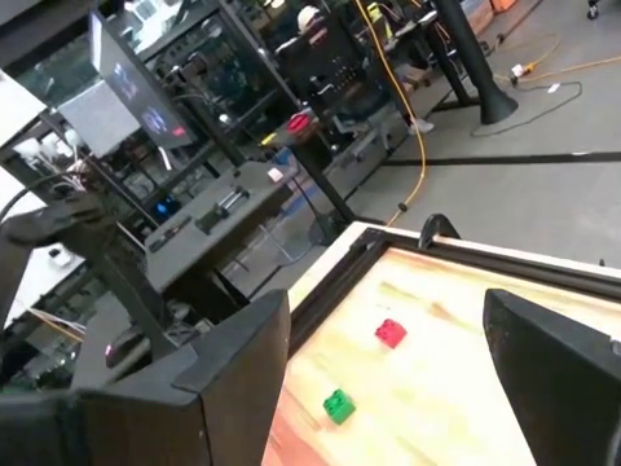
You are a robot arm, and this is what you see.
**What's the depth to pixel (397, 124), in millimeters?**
About 3505 mm from the camera.

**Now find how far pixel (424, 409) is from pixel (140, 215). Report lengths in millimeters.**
Approximately 3248 mm.

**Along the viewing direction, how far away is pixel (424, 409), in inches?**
The camera is 18.7 in from pixel (424, 409).

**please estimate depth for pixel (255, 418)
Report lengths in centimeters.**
Pixel (255, 418) sits about 8.1 cm away.

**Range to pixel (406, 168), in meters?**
I'd say 3.073 m.

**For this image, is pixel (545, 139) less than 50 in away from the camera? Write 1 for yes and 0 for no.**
0

